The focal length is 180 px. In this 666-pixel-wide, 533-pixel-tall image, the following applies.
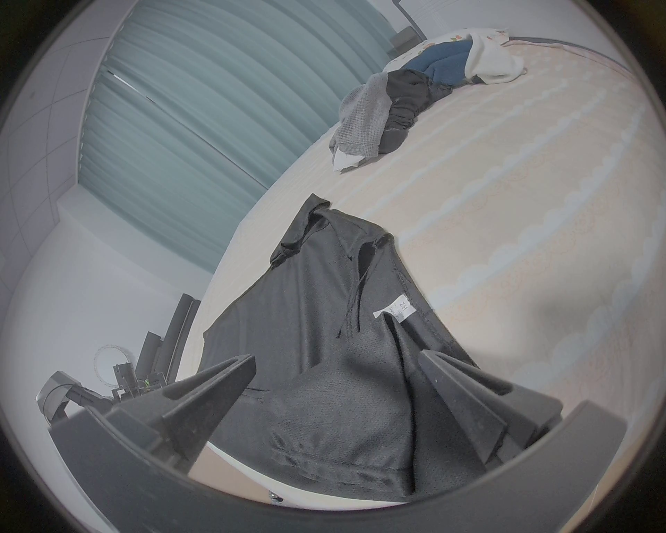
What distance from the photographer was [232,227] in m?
1.865

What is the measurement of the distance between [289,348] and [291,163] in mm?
1610

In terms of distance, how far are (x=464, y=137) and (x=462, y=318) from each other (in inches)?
9.27

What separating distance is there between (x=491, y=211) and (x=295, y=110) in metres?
1.591

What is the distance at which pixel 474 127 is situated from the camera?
0.546 feet

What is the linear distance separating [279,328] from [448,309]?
0.203 metres

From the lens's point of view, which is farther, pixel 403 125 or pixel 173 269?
pixel 173 269

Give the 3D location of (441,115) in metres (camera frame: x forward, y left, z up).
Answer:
(0.233, -0.195, 0.273)

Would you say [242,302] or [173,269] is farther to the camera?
[173,269]

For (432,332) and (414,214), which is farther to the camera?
(414,214)

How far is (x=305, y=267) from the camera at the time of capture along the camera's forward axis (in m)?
0.260

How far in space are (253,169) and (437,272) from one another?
1.767 metres

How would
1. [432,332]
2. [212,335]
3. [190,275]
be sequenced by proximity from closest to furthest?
[432,332]
[212,335]
[190,275]

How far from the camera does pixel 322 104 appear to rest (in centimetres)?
109.5

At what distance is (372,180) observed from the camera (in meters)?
0.271

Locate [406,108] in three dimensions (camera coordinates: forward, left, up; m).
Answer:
(0.275, -0.150, 0.323)

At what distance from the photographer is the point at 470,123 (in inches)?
6.84

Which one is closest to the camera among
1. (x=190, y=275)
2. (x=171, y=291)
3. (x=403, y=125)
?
(x=403, y=125)

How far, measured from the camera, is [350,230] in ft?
0.701

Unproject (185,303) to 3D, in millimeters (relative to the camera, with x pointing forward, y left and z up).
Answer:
(1875, 1878, -458)

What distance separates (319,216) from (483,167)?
23.6 centimetres

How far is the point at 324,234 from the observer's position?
27.4 cm

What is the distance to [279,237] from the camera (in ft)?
1.421
